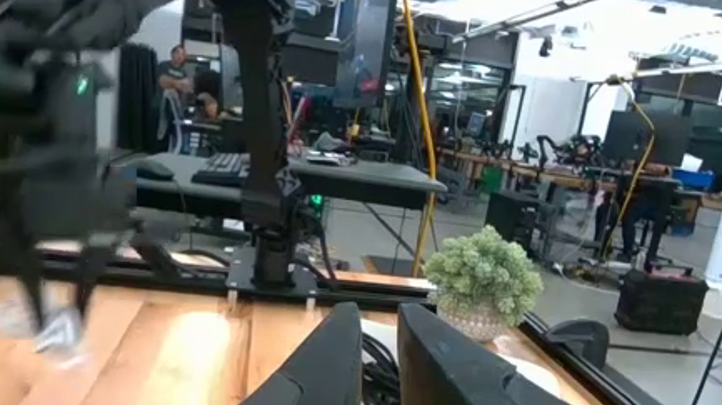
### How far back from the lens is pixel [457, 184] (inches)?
approximately 198.2 in

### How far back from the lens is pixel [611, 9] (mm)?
approximately 5113 mm

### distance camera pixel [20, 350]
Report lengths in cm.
approximately 50.1 cm

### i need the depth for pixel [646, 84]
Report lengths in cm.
approximately 520.9 cm

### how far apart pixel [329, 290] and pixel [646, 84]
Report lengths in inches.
approximately 209.8 in

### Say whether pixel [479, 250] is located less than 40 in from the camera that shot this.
yep

